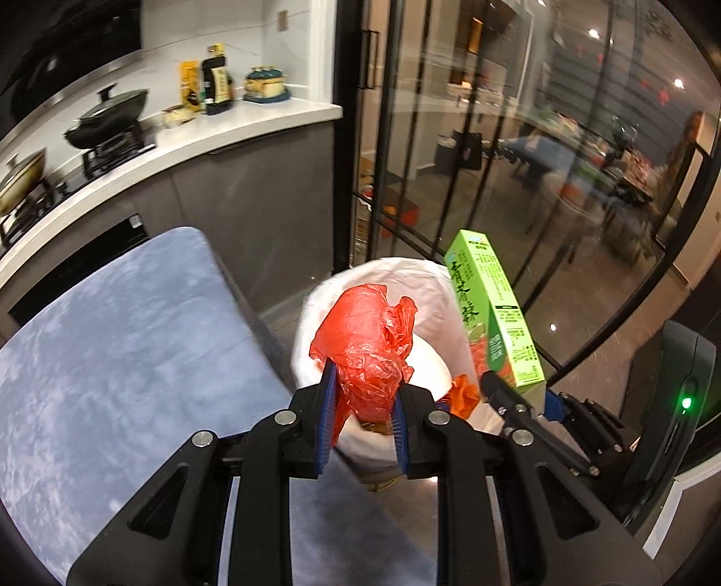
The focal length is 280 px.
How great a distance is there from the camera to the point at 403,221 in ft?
2.75

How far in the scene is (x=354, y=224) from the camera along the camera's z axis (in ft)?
3.70

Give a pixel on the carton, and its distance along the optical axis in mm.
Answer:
(491, 316), 184 mm

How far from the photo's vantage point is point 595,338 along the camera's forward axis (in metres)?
0.45

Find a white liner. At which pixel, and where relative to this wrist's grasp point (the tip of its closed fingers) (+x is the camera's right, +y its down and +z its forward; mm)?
[388, 271], offset (35, -63, 228)

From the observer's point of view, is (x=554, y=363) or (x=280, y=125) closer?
(x=554, y=363)

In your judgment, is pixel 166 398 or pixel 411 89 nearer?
pixel 166 398

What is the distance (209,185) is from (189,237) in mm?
351

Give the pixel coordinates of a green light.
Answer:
(685,401)

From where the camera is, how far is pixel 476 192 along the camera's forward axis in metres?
0.58

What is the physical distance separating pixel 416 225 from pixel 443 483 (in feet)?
2.63

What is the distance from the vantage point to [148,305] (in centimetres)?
27.9

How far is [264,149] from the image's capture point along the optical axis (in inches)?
26.14

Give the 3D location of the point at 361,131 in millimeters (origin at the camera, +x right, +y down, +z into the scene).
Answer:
(-1, -550, 832)

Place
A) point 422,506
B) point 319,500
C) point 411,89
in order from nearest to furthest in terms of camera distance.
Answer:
point 319,500 < point 411,89 < point 422,506

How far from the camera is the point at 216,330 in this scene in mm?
270

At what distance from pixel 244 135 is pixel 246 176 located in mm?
124

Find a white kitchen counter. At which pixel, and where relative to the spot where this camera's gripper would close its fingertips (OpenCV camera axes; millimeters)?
(253, 126), offset (-281, -465, 457)

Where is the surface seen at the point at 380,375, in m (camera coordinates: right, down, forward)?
(0.007, 0.033, 0.108)

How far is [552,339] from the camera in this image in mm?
576

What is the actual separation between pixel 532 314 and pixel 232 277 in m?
0.93

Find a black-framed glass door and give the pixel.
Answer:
(518, 180)

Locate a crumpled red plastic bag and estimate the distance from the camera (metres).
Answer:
(365, 352), 0.114 metres
